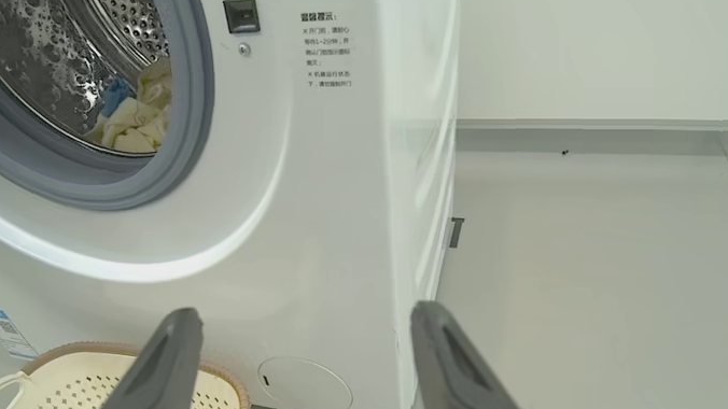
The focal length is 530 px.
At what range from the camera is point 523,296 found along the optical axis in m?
0.762

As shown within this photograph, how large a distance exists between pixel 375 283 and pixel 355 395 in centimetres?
17.4

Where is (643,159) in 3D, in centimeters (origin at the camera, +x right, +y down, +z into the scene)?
(49.3, -7.7, 101.3)

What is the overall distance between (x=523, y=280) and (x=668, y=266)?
0.653ft

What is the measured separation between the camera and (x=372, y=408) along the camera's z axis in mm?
556

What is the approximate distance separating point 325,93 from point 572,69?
2.377 feet

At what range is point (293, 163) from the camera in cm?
38.4

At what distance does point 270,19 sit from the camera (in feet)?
1.117

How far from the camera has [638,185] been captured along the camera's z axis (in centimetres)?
95.2

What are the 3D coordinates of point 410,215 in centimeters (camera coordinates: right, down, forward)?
(3.9, 1.0, 46.2)

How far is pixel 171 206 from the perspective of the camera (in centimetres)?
46.9

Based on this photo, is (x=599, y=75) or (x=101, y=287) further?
(x=599, y=75)

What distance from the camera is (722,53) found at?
902 mm

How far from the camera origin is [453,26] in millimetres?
664

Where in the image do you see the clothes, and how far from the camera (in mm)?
[137,118], 605 mm

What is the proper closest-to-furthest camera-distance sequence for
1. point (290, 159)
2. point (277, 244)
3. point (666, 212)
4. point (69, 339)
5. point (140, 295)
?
point (290, 159)
point (277, 244)
point (140, 295)
point (69, 339)
point (666, 212)

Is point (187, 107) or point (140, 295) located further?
point (140, 295)
